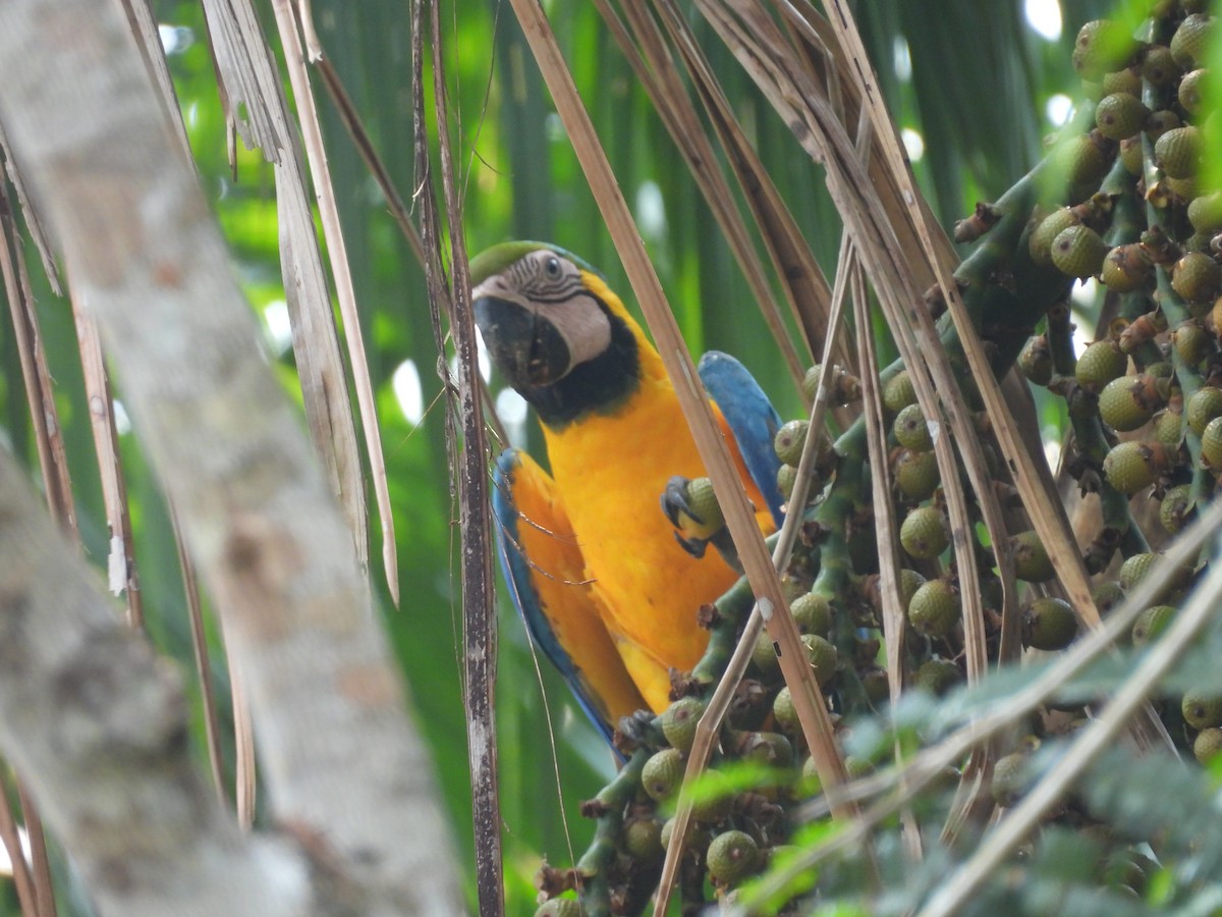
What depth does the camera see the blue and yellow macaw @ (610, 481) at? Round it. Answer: 50 inches
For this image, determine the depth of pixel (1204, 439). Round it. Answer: 28 inches
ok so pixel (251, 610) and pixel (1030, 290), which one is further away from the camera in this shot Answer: pixel (1030, 290)
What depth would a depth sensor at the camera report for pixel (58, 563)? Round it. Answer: 23 inches
